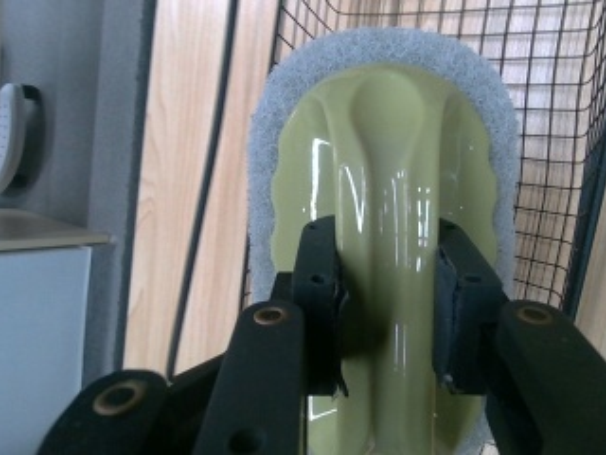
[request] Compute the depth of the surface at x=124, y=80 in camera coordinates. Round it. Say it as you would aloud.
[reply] five feet
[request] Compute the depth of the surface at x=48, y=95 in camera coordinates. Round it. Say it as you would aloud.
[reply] five feet
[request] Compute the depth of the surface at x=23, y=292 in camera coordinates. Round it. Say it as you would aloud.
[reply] four feet
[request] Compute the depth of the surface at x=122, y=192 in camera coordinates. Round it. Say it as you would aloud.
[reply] five feet
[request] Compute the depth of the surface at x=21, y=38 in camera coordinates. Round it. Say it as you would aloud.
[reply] six feet
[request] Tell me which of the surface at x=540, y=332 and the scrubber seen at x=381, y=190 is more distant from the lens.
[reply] the scrubber seen at x=381, y=190
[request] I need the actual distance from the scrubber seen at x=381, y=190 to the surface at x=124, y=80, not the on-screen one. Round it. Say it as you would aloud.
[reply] five feet
